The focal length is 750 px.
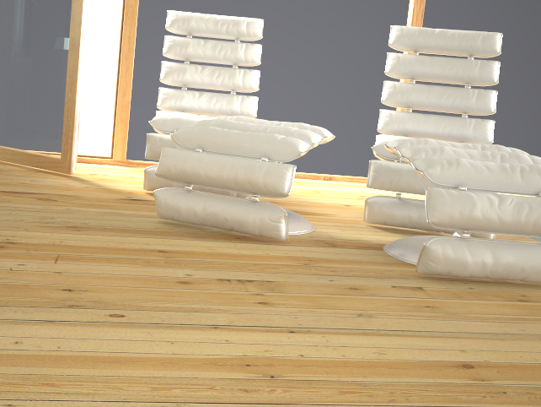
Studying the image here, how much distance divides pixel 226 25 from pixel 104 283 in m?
2.55

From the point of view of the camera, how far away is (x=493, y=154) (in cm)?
278

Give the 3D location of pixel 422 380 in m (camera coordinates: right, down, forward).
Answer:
(0.32, 0.37, 1.62)

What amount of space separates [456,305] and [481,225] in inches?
14.3

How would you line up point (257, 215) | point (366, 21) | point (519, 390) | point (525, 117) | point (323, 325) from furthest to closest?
point (525, 117) → point (366, 21) → point (257, 215) → point (323, 325) → point (519, 390)

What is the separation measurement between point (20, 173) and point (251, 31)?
153cm

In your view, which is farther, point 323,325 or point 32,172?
point 32,172

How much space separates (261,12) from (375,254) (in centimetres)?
241

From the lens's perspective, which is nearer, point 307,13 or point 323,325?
point 323,325

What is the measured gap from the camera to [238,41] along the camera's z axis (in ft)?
14.2

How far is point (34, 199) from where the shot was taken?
3174 mm

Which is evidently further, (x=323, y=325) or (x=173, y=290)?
(x=173, y=290)

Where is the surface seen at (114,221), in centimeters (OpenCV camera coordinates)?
(-61, 7, 289)

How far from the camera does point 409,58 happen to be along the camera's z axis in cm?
393

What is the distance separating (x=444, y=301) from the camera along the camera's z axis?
2.27 m

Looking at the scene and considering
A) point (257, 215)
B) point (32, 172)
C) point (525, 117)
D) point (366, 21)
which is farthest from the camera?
point (525, 117)

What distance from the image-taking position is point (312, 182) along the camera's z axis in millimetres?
4807

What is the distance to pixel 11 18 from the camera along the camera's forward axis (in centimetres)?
407

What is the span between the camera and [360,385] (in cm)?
155

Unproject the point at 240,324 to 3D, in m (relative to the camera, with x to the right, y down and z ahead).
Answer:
(-0.07, 0.29, 1.83)

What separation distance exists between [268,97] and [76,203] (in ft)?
6.42

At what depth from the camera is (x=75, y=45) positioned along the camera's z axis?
383 cm

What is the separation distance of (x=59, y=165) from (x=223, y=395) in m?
2.81
